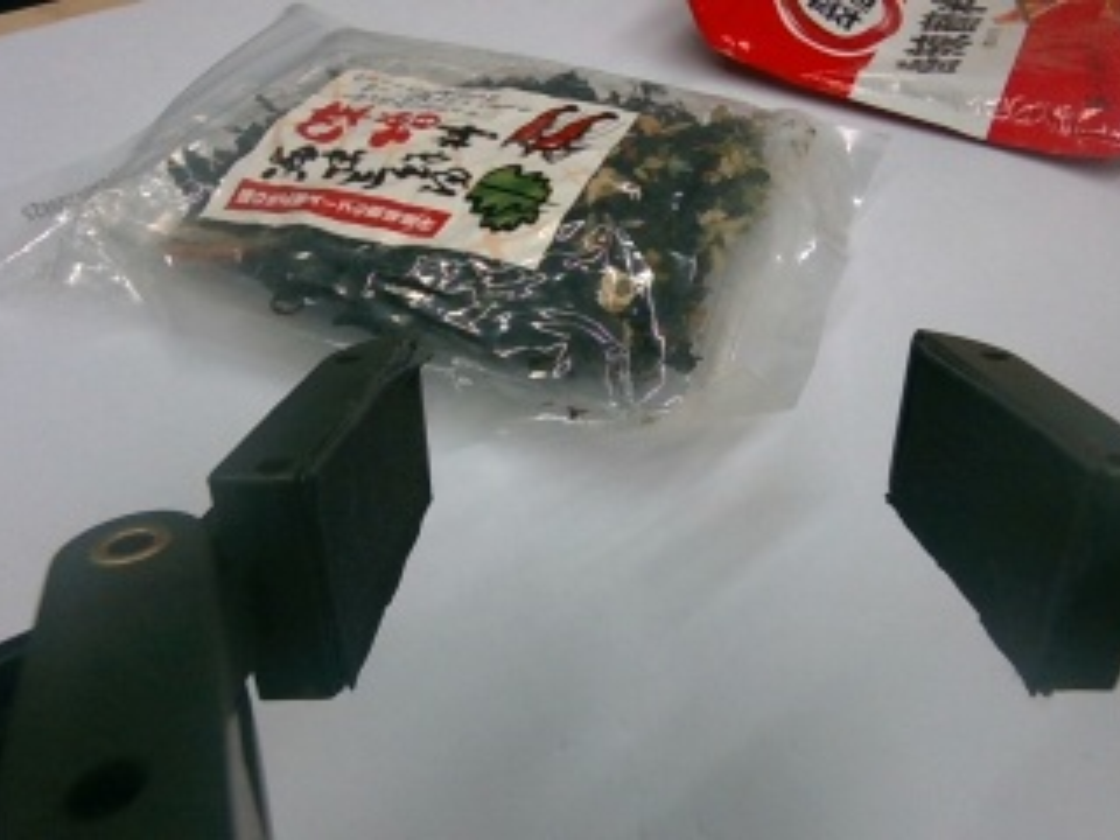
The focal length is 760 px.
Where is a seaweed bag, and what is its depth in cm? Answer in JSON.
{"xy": [558, 218], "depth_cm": 22.4}
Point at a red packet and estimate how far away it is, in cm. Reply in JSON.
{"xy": [1009, 71], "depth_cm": 31.7}
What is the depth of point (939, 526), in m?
0.100
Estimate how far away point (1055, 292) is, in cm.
25.5
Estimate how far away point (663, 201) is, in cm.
24.2
